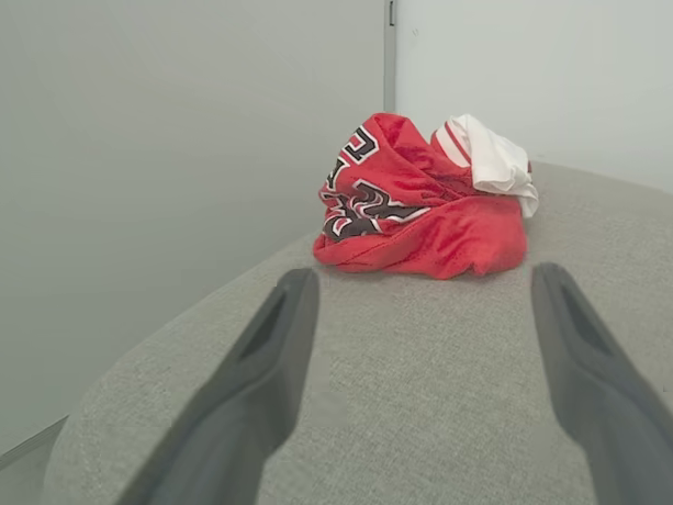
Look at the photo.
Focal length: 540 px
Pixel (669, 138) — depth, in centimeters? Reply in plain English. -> The scene depth at pixel (669, 138) is 63.5 cm.
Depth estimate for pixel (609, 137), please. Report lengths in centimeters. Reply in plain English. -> From where the picture was taken, pixel (609, 137) is about 69.0 cm away.
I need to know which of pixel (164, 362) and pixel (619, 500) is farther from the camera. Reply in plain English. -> Comparing pixel (164, 362) with pixel (619, 500), the object at greater depth is pixel (164, 362).
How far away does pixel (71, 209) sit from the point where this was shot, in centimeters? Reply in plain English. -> The distance between the camera and pixel (71, 209) comes out to 58.3 cm.
